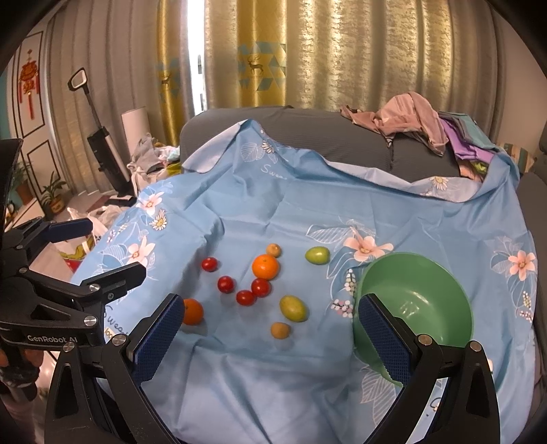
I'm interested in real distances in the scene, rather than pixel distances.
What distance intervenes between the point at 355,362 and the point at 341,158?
0.570 metres

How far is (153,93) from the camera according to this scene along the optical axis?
3.081 ft

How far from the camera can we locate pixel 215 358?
225 millimetres

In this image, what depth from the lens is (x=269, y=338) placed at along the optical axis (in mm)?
279

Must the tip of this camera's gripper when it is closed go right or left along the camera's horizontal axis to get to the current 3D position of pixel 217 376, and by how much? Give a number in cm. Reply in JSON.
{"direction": "left", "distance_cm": 6.9}

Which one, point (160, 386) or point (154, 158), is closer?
point (160, 386)

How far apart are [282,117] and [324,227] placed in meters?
0.438

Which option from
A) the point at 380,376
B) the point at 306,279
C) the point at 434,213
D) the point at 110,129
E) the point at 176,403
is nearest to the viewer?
the point at 176,403

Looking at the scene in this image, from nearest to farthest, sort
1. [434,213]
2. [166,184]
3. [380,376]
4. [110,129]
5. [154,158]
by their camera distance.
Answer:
1. [380,376]
2. [434,213]
3. [166,184]
4. [154,158]
5. [110,129]

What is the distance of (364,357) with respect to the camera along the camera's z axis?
22.9 cm

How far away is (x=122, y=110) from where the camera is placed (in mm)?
970

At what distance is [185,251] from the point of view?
1.275 feet

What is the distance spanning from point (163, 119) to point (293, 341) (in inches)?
54.70

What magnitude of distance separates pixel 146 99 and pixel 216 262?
1.274 meters

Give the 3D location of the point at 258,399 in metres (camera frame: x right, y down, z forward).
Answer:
(-0.017, 0.209, 0.205)

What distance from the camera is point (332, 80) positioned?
820mm

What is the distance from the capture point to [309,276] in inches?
14.54

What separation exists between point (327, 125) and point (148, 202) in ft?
2.005

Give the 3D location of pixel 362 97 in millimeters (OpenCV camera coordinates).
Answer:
(445, -675, 811)

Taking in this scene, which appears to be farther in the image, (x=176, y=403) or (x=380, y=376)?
(x=380, y=376)

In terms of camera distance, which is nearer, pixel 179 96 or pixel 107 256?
pixel 107 256

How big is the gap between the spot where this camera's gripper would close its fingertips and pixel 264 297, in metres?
0.220

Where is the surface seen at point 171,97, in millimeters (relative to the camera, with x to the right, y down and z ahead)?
(-588, -801, 934)

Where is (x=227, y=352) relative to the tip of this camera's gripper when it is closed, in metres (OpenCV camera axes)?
(-0.058, 0.115, 0.106)

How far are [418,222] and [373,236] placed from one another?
0.153 meters

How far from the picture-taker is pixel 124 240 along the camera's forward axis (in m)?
0.429

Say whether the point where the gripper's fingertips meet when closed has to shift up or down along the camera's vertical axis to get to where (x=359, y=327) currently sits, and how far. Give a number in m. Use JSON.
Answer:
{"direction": "down", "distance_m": 0.085}
